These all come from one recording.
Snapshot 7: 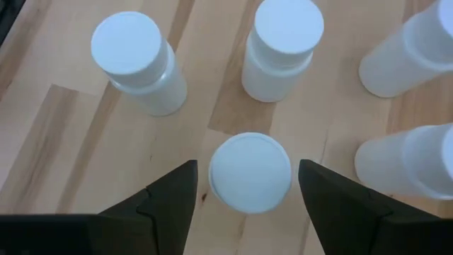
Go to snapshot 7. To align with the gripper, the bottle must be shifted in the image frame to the right.
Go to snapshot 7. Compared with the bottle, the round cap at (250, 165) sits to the right in the photo.
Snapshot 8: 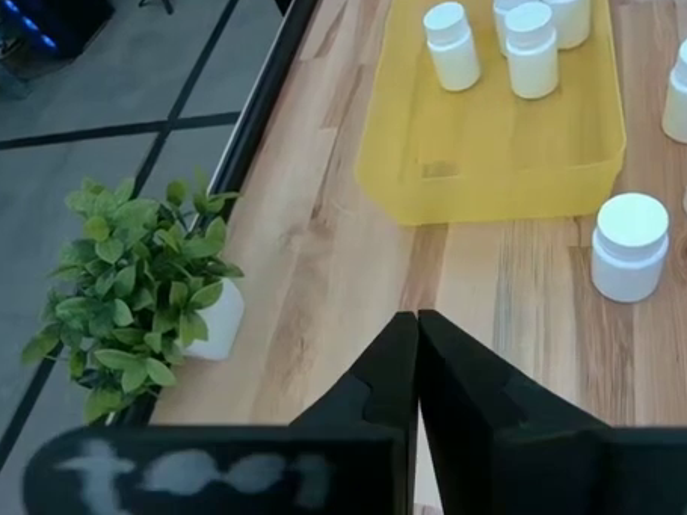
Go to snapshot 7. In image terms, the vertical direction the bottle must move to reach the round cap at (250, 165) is down.
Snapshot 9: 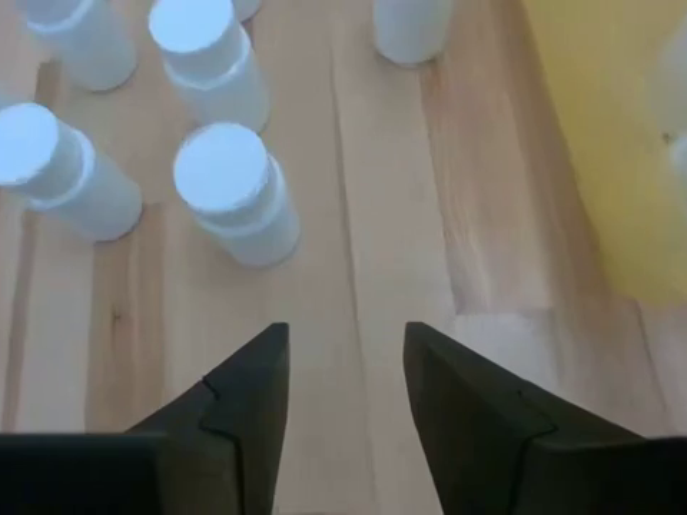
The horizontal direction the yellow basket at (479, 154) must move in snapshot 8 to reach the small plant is left.
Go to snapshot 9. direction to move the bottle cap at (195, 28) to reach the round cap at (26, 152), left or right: left
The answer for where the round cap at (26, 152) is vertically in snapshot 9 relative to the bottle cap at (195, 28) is down.
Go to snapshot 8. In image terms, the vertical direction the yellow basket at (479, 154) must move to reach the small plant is down.
